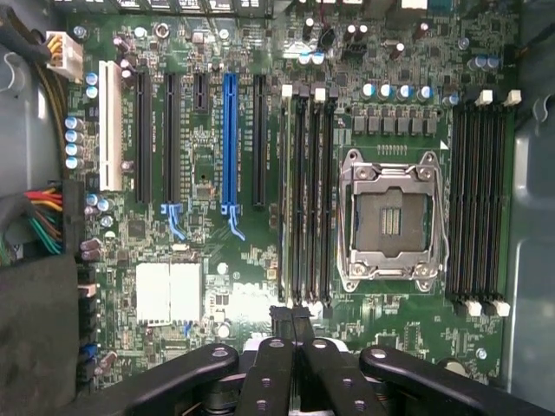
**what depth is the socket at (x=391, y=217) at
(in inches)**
9.7

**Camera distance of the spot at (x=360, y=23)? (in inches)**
9.5

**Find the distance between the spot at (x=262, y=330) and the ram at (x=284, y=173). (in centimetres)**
11.6

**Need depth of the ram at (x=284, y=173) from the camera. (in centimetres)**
24.3

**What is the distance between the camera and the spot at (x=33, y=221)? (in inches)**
7.8

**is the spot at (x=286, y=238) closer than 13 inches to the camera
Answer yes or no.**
yes

